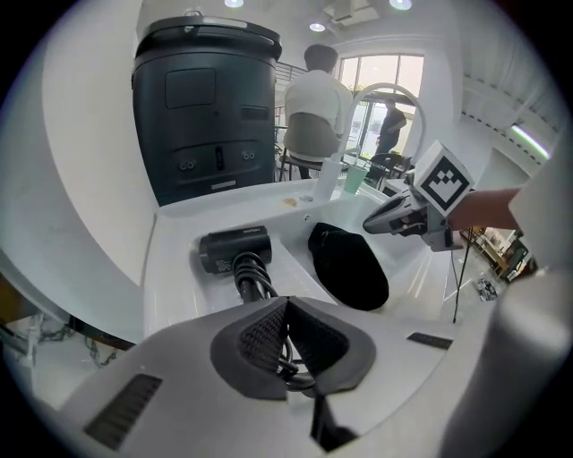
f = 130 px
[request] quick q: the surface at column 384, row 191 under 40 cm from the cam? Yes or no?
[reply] no
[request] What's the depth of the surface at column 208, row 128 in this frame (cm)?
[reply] approx. 34.0 cm
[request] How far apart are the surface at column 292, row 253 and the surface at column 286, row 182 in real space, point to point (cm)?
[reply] approx. 20.8 cm
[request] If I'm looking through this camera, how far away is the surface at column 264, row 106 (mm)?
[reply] approx. 401 mm
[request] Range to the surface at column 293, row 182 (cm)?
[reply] approx. 39.1 cm
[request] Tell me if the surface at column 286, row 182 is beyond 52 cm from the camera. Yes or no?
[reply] no
